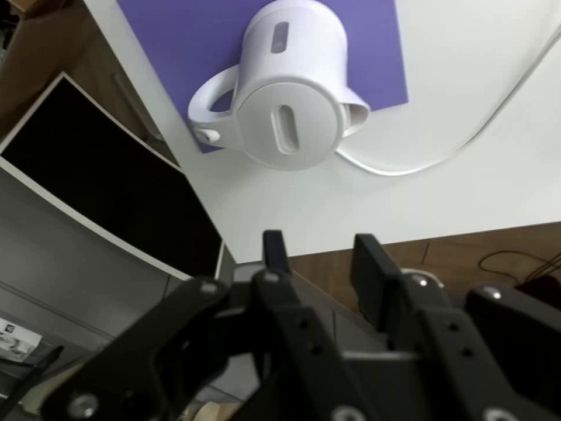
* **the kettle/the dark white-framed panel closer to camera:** kettle
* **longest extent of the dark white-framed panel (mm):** 735
